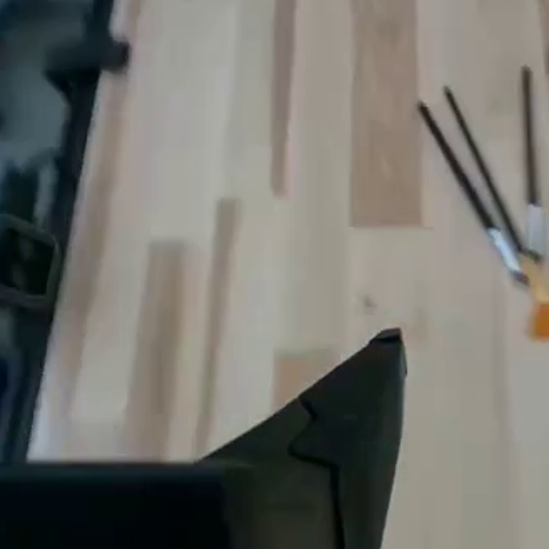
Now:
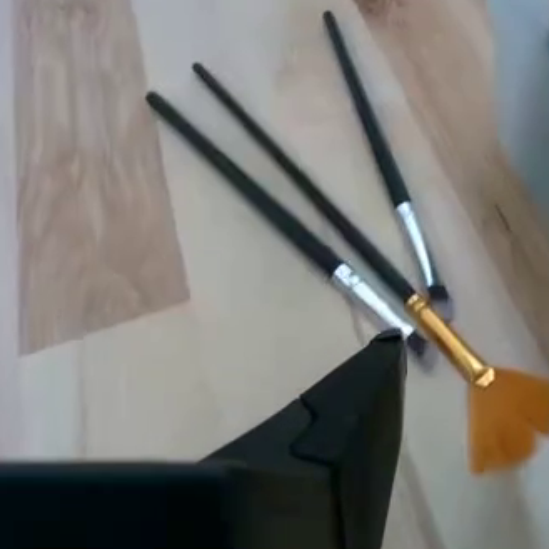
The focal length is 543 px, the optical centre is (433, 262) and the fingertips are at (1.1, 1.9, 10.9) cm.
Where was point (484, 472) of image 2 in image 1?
[535, 340]
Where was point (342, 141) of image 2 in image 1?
[513, 156]
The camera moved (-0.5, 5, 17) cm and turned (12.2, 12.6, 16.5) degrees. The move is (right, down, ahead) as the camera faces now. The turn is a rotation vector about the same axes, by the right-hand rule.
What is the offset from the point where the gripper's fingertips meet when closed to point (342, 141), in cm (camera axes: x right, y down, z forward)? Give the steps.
In image 1: (513, 156)
Lens distortion: small
Corrected for the turn = (513, 156) rotated by (-12.2, -12.6, -16.5) degrees = (378, 271)
Disparity in y = 271 - 141 = 130 px
Pixels from centre = 271 - 262 = 9 px
Depth = (focal length * move down - pixels from centre * move ahead) / disparity = (543 * 5 - 9 * 17) / 130 = (2715 - 153) / 130 = 2562 / 130 = 19.7 cm
Right of the camera = (x - centre x) * depth / focal length = (342 - 433) * 19.7 / 543 = -3.3 cm
Down from the camera = (y - centre y) * depth / focal length = (141 - 262) * 19.7 / 543 = -4.4 cm
From the fingertips = (right, down, depth) - fingertips = (-3.3, -4.4, 19.7) - (1.1, 1.9, 10.9) = (-4.4, -6.3, 8.8) cm
Between the fingers? no
